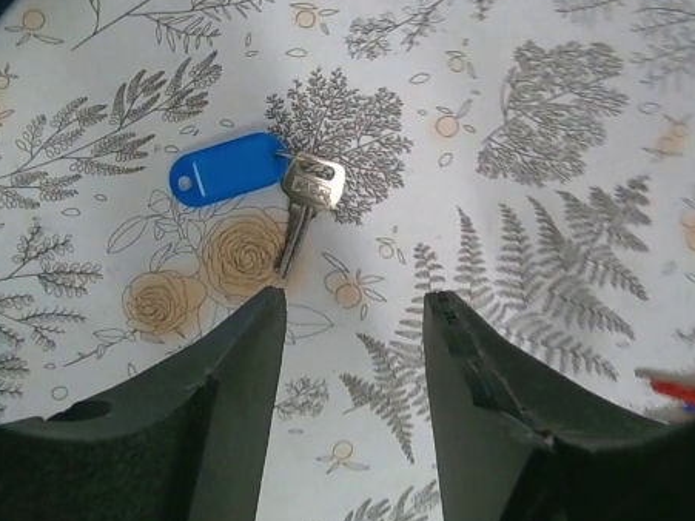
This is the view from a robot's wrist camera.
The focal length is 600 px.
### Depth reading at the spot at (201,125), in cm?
24.1 centimetres from the camera.

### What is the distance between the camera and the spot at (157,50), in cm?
It's 23.6 centimetres away.

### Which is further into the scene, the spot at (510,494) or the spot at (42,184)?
My answer is the spot at (42,184).

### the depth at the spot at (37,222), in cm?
It's roughly 24.3 centimetres from the lens.

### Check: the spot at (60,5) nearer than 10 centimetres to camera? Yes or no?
no

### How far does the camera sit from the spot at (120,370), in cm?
25.1 centimetres from the camera.

